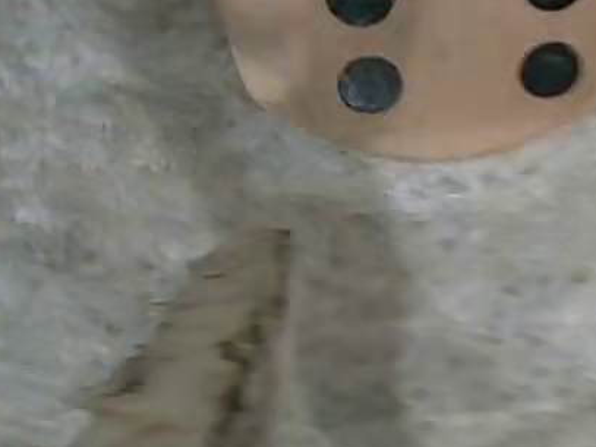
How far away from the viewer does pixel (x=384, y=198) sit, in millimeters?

176 mm

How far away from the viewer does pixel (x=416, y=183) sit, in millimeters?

172 mm

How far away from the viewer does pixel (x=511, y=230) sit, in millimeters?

180 mm

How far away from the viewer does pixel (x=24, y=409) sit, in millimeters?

215 mm

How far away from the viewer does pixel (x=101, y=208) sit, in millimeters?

180 mm

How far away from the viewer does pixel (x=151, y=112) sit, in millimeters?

168 mm

